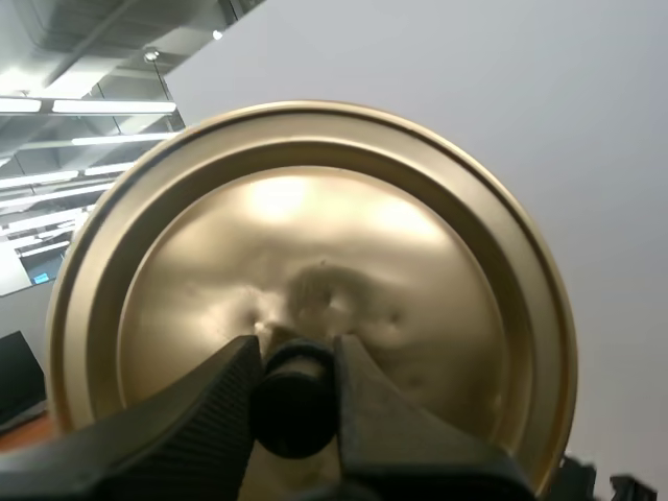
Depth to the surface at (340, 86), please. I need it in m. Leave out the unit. 0.5
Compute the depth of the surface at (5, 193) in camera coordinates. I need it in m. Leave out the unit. 4.5
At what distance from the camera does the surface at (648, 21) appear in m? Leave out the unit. 0.4
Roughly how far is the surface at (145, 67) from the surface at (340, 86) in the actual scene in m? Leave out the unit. 4.3
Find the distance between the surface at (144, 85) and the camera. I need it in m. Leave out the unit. 4.3
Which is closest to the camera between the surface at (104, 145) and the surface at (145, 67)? surface at (145, 67)
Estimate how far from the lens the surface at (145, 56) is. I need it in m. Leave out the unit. 3.8
